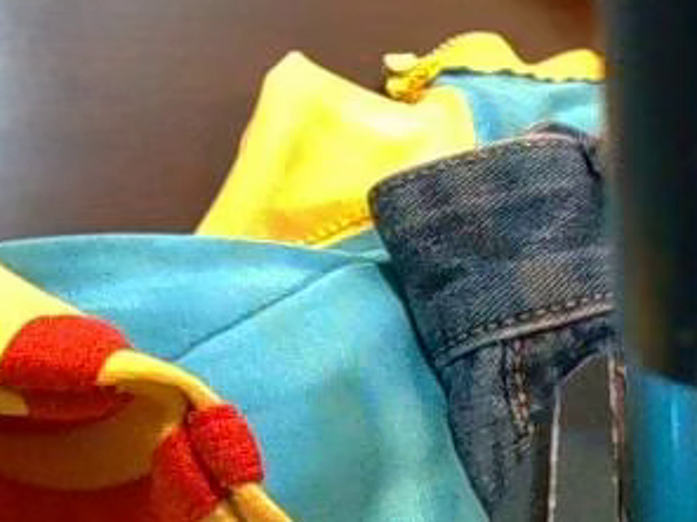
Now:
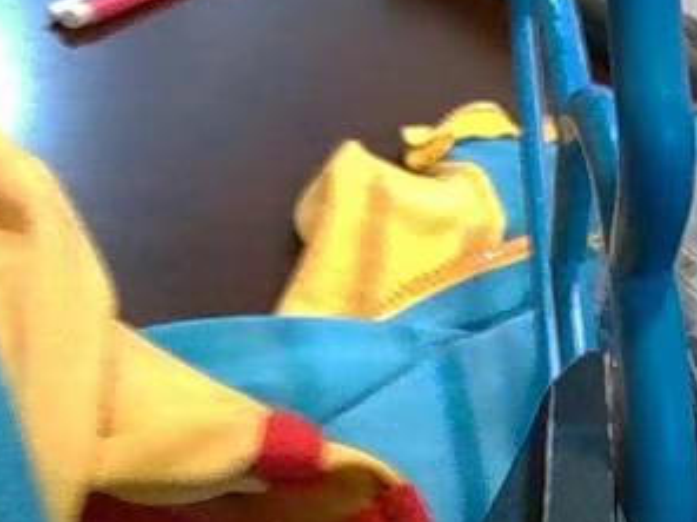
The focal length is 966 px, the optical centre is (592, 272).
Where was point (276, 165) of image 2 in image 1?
[209, 49]
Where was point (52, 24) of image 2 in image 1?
out of view
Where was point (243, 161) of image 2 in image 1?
[173, 44]
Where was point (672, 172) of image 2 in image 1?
moved
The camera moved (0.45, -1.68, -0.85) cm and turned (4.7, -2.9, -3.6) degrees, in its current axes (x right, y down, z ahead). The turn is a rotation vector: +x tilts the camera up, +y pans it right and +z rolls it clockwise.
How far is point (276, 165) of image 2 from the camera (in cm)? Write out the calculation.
In image 1: (209, 49)
Lens distortion: small
With the camera's turn undone = (209, 49) rotated by (-4.7, 2.9, 3.6) degrees = (282, 113)
Shift in y = 113 - 165 = -52 px
Pixels from centre = 113 - 272 = -159 px
Depth = (focal length * move down - pixels from centre * move ahead) / shift = (966 * (-1.68) - (-159) * (-0.85)) / (-52) = (-1622.88 - 135.15) / (-52) = -1758.03 / (-52) = 33.8 cm
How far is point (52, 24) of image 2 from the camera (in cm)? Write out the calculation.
In image 1: out of view, so can't triangulate
Estimated depth ~ 33.8 cm
